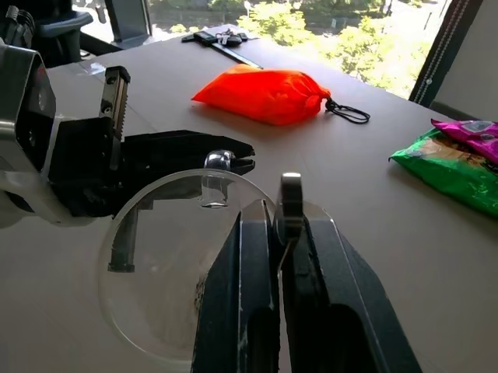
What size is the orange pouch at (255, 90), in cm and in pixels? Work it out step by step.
True size ≈ 17.0 cm
Edge pixels: (214, 79), (320, 107)
Size in pixels = sqrt((320 - 214)^2 + (107 - 79)^2) = 110 px
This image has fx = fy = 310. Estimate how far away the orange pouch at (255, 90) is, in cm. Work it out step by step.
Distance from the camera = focal length * true size / size in pixels = 310 * 17.0 / 110 = 47.9 cm
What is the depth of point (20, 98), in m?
0.120
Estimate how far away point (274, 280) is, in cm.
6.5
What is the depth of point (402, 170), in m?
0.411
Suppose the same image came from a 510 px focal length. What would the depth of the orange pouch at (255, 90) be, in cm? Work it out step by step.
Distance from the camera = focal length * true size / size in pixels = 510 * 17.0 / 110 = 78.8 cm
